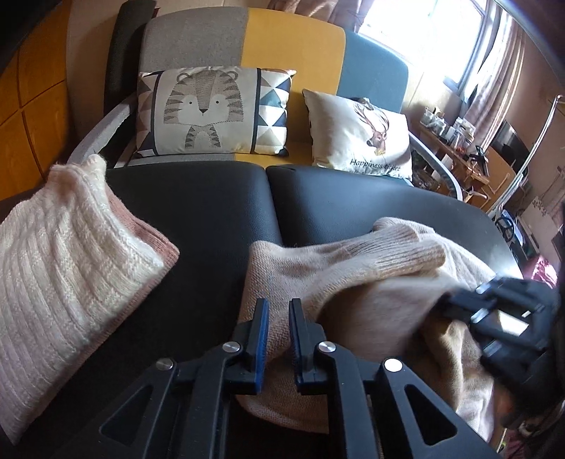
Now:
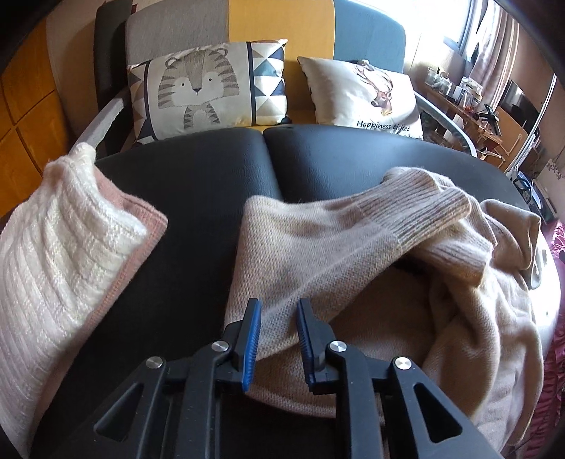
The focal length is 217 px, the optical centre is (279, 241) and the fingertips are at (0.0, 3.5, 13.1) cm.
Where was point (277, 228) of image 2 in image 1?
[276, 270]
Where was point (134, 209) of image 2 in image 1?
[149, 238]
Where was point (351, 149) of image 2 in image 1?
[346, 195]
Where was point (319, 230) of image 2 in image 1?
[310, 272]
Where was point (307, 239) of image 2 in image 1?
[300, 280]
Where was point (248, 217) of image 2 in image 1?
[252, 260]
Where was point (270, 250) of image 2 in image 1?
[270, 289]
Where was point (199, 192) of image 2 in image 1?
[206, 226]
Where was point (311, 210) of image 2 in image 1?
[305, 254]
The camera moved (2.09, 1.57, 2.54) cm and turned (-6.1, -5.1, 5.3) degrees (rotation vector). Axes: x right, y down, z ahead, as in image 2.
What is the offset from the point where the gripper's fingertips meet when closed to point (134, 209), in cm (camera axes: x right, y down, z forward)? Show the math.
Match in image 1: (149, 238)
Lens distortion: too large to triangulate
Depth: about 15.3 cm
Right of the camera: about -12.3 cm
Down from the camera: about -2.7 cm
From the fingertips = (right, down, depth) - fingertips = (-12.3, -2.7, 15.3) - (0.0, 3.5, 13.1) = (-12.3, -6.2, 2.2) cm
Between the fingers? no
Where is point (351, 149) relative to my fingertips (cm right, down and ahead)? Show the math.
Match in image 1: (346, 195)
Lens distortion: too large to triangulate
Depth: about 27.3 cm
Right of the camera: about 10.2 cm
Down from the camera: about -12.9 cm
From the fingertips = (right, down, depth) - fingertips = (10.2, -12.9, 27.3) - (0.0, 3.5, 13.1) = (10.2, -16.4, 14.2) cm
Between the fingers? no
